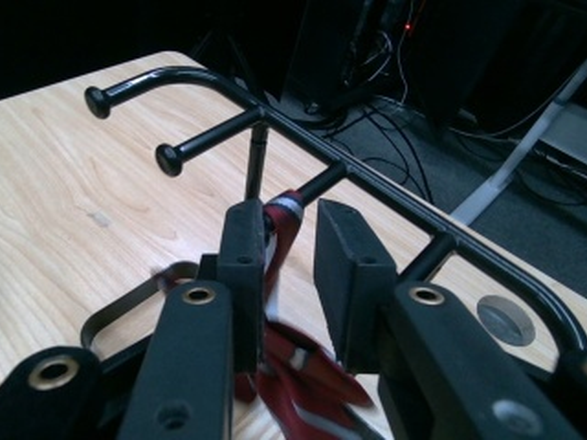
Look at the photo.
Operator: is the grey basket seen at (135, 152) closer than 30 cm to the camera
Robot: No grey basket in view, so I can't say.
Operator: Pixel (243, 186) vs pixel (518, 268), which is nearer the lens?
Robot: It looks like pixel (518, 268) is nearer.
